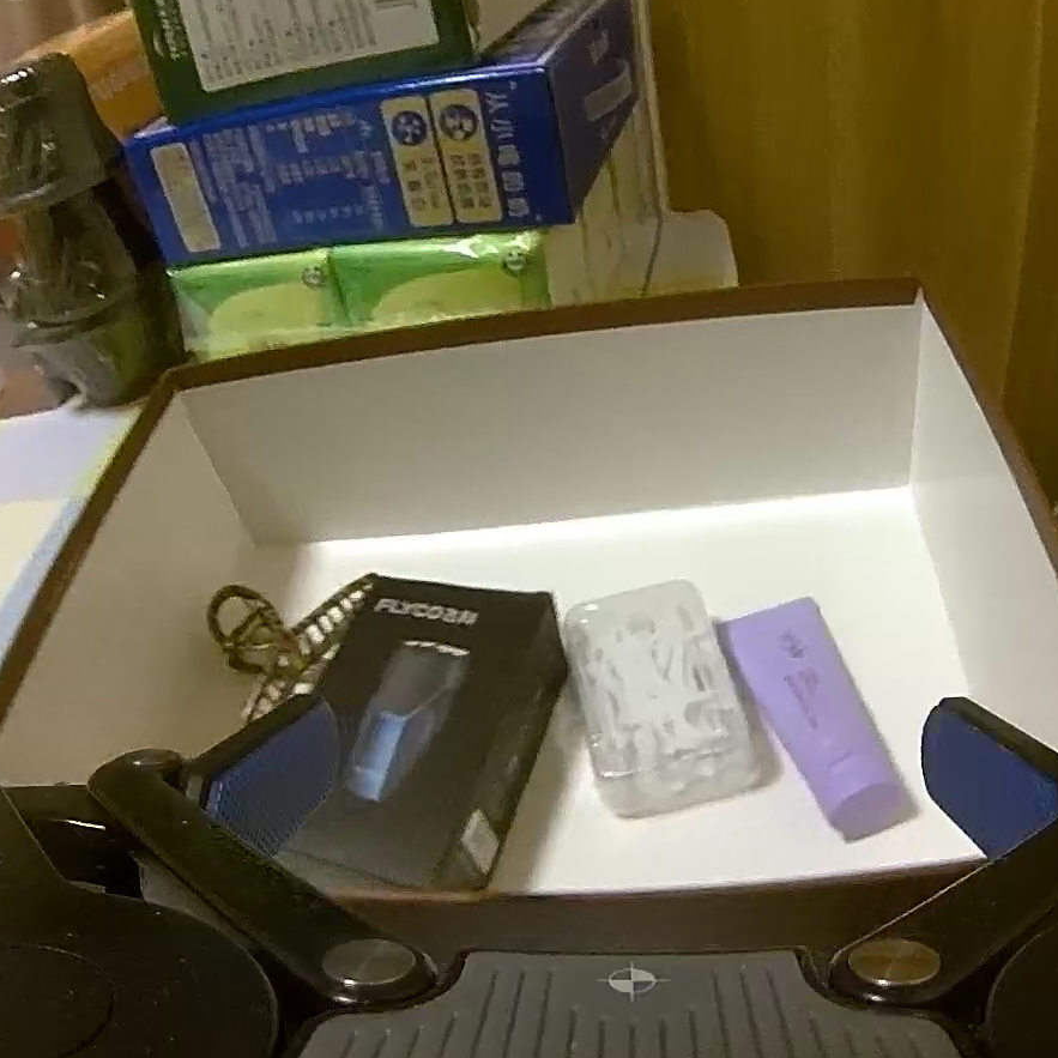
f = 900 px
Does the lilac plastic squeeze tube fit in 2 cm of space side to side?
No
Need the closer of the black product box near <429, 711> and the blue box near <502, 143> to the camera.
The black product box
